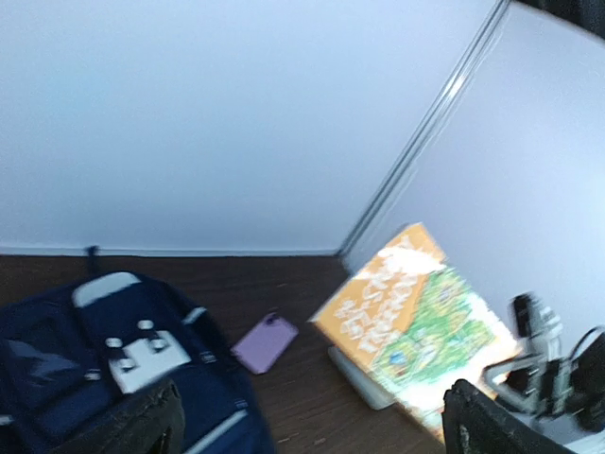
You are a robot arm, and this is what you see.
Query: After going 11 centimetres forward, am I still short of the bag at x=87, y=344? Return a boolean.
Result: true
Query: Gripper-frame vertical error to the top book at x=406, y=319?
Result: down 9 centimetres
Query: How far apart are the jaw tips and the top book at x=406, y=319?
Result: ~19 centimetres
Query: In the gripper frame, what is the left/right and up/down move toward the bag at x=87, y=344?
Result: left 30 centimetres, down 18 centimetres
